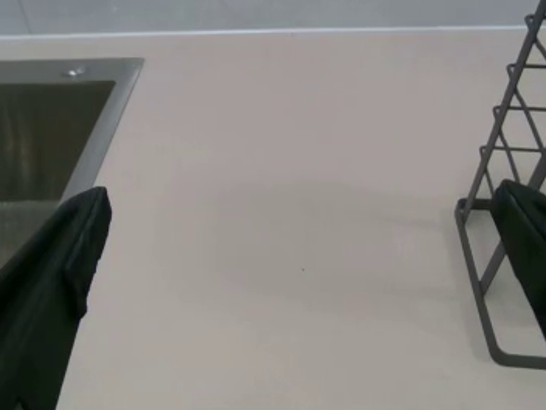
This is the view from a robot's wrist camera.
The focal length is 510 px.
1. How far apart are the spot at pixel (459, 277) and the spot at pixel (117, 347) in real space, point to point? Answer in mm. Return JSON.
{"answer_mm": 240}
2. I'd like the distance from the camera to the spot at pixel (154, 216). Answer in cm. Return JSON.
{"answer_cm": 41.2}
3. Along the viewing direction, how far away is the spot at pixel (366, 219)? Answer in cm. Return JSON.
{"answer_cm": 40.4}
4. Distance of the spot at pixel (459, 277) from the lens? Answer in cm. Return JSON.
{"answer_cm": 35.9}
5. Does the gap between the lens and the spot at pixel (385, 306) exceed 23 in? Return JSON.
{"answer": false}
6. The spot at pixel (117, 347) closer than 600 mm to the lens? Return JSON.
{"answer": true}
